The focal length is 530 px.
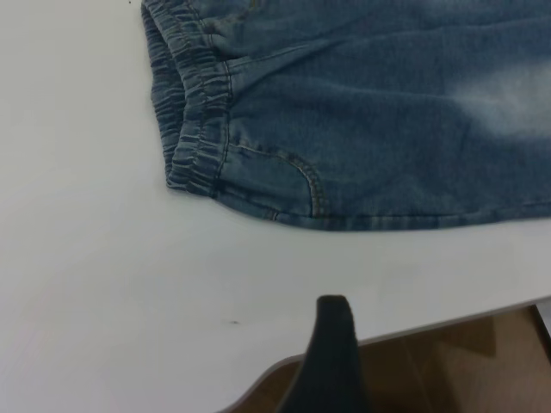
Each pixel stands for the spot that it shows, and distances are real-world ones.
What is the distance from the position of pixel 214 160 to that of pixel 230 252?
7.5 centimetres

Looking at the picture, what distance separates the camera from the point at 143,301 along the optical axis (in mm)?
376

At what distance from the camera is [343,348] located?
0.329 feet

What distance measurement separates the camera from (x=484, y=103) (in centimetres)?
43.2

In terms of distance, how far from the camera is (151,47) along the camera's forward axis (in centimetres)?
45.8

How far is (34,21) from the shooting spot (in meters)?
0.475

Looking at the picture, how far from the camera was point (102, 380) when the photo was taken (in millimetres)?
352

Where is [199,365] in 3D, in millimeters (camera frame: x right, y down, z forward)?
(-55, 103, 356)

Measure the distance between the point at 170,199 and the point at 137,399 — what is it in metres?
0.148

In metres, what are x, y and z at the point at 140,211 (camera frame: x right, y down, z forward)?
(-0.108, -0.001, 0.406)

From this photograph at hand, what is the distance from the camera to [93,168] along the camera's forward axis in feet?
1.376

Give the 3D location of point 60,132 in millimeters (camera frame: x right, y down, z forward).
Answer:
(-179, -65, 431)

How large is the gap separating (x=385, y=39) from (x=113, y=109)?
23.6 cm

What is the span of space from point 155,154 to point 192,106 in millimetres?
49

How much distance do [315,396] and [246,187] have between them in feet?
1.074

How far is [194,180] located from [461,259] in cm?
21.0

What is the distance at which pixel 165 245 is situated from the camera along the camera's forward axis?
1.294 ft

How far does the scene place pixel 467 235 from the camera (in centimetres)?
40.0
